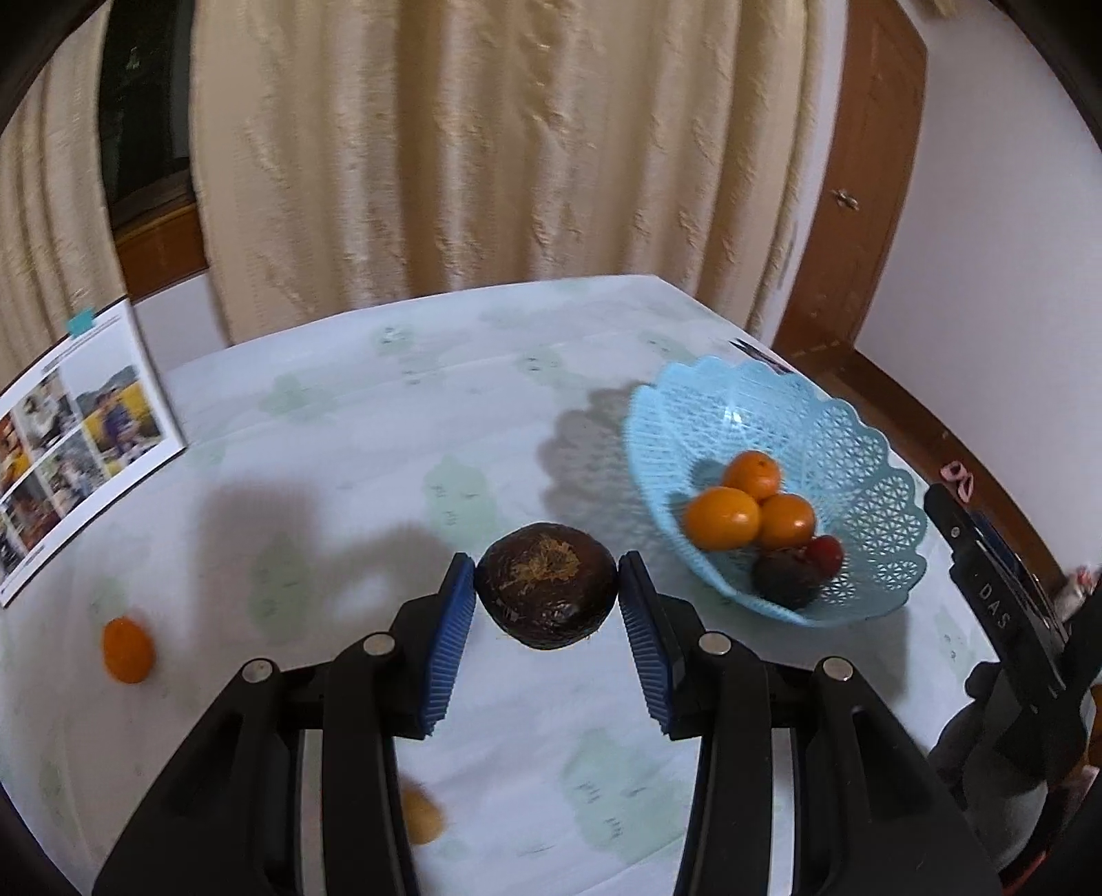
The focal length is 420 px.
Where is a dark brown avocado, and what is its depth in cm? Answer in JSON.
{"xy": [545, 579], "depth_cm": 10.9}
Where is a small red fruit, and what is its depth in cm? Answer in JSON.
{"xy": [824, 552], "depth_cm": 20.0}
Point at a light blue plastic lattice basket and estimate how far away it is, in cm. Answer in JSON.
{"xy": [706, 412], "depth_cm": 29.5}
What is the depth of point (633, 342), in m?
0.41
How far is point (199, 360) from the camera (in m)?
0.30
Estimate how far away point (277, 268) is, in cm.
48.6
